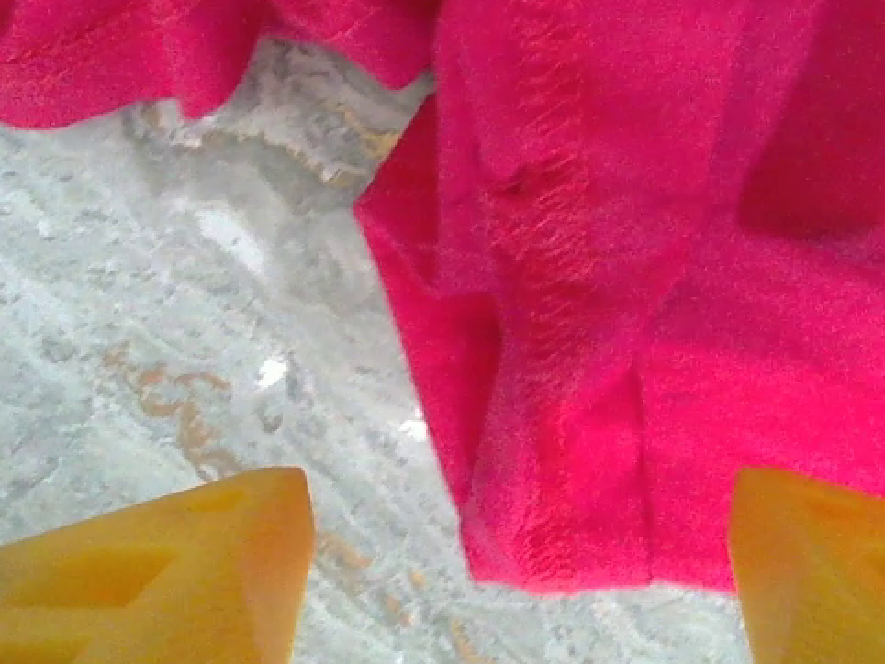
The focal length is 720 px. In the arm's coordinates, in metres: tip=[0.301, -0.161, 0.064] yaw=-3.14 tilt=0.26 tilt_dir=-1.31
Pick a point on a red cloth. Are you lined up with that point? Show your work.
Red cloth: at (733, 199)
Where the gripper would land: (535, 375)
Offset right in the image ≈ 0.035 m
Offset up in the image ≈ 0.035 m
Image right, in the arm's axes = (cos(yaw), sin(yaw)) = (cos(-3.14), sin(-3.14)) = (-1.000, -0.002)
Image up, in the arm's axes = (-sin(yaw), cos(yaw)) = (0.002, -1.000)
Move = offset right * image right + offset up * image up = 0.035 * (-1.000, -0.002) + 0.035 * (0.002, -1.000) = (-0.035, -0.035) m
Goal = tip + move = (0.301, -0.161) + (-0.035, -0.035) = (0.266, -0.196) m
Length of the move = sqrt((-0.035)^2 + (-0.035)^2) = 0.049 m
Lined up (within 0.02 m)? 0.049 >= 0.02, so no
